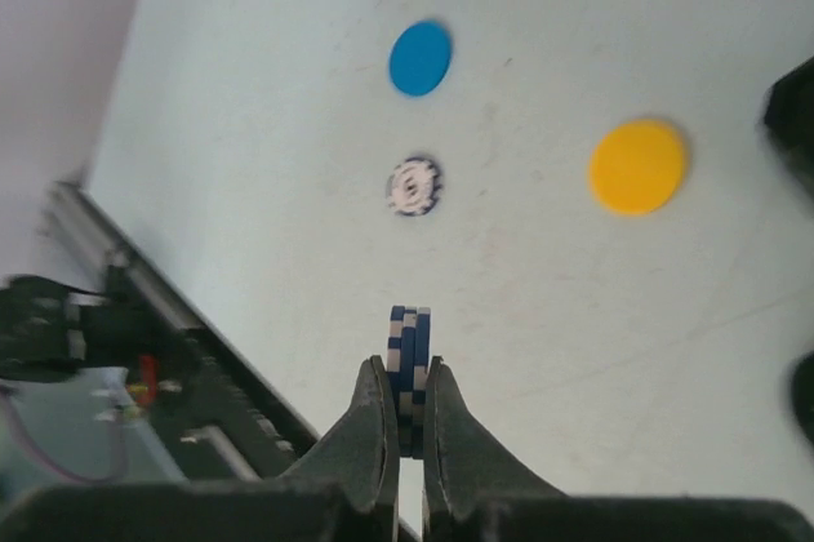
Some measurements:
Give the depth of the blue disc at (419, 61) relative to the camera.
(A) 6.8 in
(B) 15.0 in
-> B
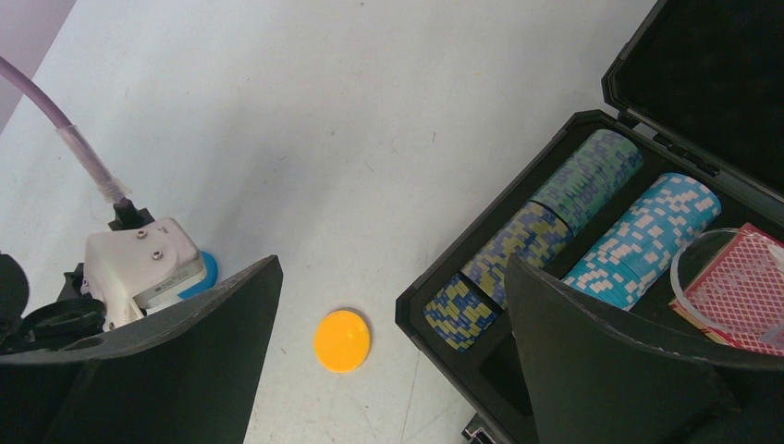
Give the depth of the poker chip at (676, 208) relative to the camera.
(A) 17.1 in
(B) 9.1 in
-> B
